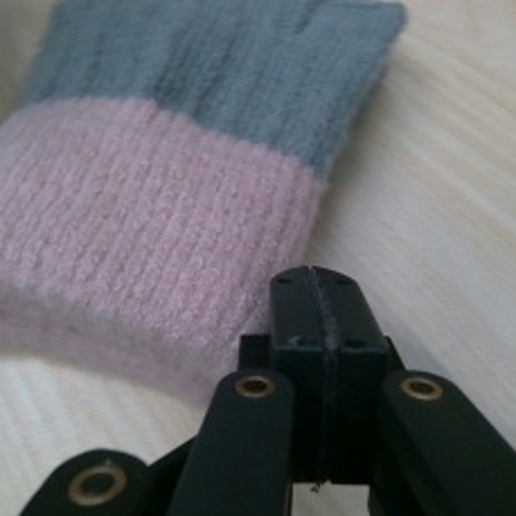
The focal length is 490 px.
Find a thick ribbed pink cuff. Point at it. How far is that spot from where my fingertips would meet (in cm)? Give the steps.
Where the fingertips would meet: at (299, 298), depth ≈ 11.2 cm
Thick ribbed pink cuff: at (120, 226), depth ≈ 12.2 cm
Forward = object depth - fingertip depth = 12.2 - 11.2 = 1.0 cm
Right of the fingertips ≈ -4.4 cm
Down from the fingertips ≈ -1.7 cm
Distance = √(forward² + right² + down²) = √(1.0² + (-4.4)² + (-1.7)²) = 4.8 cm
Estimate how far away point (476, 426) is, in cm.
6.1
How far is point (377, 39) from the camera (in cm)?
14.4
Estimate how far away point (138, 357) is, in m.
0.12
